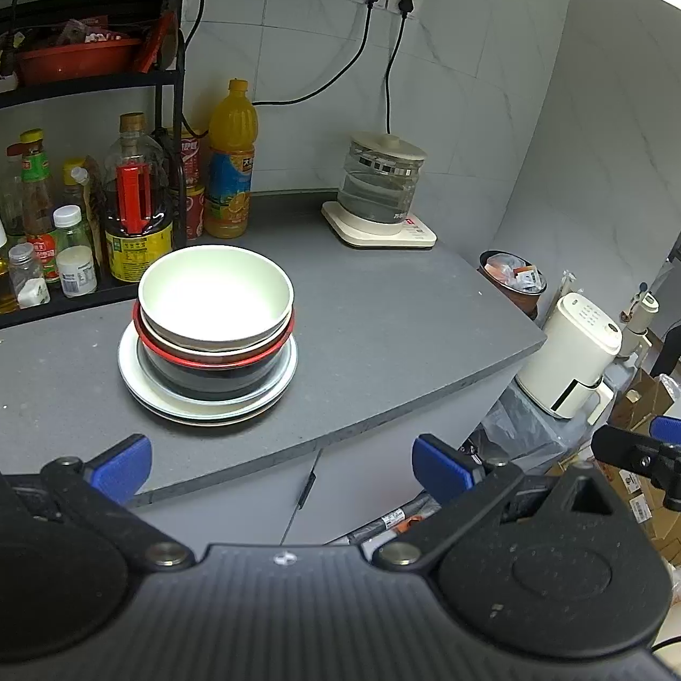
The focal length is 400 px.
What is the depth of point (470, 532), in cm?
6.5
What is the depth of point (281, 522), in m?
0.646
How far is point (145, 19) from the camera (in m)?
0.389
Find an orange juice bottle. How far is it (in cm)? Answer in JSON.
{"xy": [232, 123], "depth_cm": 56.9}
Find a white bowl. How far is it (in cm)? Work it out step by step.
Pixel: (205, 297)
Opposite edges: (138, 298), (293, 298)
Apparent size = 293 - 138 = 155 px
Actual size ~ 15.0 cm
Distance from the camera = focal length * actual size / apparent size = 400 * 15.0 / 155 = 38.7 cm
